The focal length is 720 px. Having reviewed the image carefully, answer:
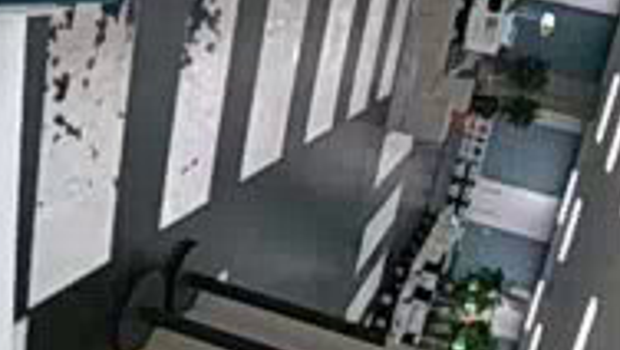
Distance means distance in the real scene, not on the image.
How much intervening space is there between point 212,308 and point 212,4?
1.417m

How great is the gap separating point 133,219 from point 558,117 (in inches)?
508.45

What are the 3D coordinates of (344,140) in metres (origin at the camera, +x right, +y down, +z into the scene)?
(0.254, -0.252, 5.203)

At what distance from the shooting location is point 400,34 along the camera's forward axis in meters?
6.281

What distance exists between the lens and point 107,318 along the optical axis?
250.5cm

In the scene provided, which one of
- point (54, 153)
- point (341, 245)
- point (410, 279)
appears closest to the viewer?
point (54, 153)

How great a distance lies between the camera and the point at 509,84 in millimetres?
14115

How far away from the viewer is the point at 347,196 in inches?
232.05

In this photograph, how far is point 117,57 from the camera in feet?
6.969

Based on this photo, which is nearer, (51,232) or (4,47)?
(4,47)

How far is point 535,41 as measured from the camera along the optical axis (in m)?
14.017

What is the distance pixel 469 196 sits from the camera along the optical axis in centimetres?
1480.7

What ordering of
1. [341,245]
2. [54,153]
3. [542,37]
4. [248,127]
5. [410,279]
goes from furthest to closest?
[542,37], [410,279], [341,245], [248,127], [54,153]

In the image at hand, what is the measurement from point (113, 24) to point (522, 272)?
13817 millimetres

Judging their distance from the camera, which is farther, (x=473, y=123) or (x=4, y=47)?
(x=473, y=123)

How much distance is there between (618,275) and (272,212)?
5039mm

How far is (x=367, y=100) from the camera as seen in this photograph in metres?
5.587

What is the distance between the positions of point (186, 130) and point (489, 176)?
12721 millimetres

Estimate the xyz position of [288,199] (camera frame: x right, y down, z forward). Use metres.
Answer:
(-0.124, 0.146, 4.244)

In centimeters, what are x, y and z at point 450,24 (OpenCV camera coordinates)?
(142.2, -152.3, 720.9)

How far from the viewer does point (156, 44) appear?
2312 mm

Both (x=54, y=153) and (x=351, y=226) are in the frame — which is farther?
(x=351, y=226)

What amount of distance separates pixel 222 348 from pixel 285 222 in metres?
1.816
